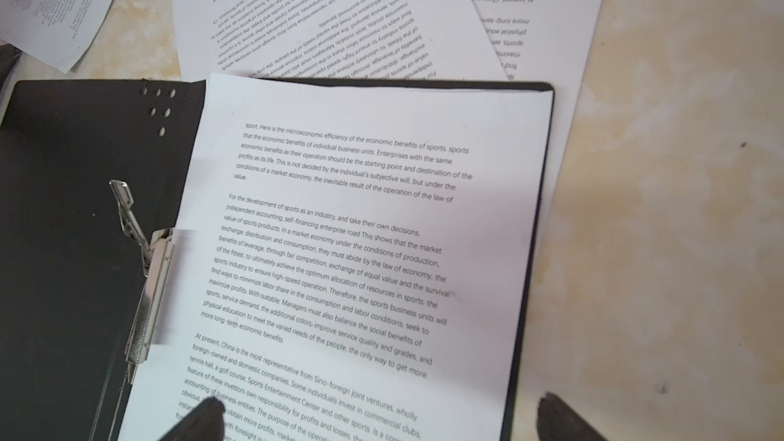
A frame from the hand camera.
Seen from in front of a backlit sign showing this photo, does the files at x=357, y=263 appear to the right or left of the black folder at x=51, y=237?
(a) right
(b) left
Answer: a
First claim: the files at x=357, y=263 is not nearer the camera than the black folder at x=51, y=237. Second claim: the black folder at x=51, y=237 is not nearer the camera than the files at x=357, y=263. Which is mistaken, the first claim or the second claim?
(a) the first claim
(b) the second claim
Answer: a
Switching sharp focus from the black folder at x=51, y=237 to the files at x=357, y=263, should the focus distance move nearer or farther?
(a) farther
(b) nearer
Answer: b
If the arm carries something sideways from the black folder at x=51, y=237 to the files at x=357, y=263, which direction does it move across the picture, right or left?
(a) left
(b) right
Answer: b
